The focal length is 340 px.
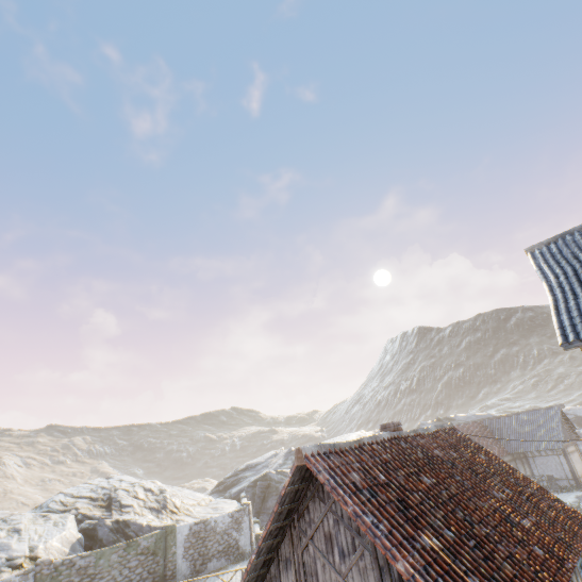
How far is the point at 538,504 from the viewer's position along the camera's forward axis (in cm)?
860

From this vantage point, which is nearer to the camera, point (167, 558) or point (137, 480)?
point (167, 558)

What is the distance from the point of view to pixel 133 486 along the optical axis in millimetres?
31013

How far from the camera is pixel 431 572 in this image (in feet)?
16.7

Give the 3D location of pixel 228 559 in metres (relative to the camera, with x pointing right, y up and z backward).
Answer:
(-4.09, -18.01, -22.90)

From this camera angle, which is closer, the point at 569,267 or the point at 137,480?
the point at 569,267

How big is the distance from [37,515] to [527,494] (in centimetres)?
2754

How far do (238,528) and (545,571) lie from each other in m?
23.0

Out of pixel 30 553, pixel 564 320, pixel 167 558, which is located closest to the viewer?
pixel 564 320

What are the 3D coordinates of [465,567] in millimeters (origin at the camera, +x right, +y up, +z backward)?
(2956, -4666, -5513)

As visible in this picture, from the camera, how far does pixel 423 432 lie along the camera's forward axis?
10395 millimetres

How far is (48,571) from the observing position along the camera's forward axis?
678 inches

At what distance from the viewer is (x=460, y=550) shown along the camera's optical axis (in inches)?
229

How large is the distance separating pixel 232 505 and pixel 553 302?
33535mm

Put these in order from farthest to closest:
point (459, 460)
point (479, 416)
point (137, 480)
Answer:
1. point (479, 416)
2. point (137, 480)
3. point (459, 460)

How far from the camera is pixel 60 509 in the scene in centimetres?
2544

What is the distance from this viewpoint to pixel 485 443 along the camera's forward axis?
1142 inches

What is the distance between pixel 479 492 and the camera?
8084mm

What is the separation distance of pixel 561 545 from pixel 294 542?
5954 mm

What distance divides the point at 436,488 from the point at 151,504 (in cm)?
2876

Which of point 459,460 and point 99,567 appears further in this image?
point 99,567

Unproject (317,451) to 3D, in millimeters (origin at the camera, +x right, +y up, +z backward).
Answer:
(595, -3414, -7142)

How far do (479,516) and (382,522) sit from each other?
2901mm
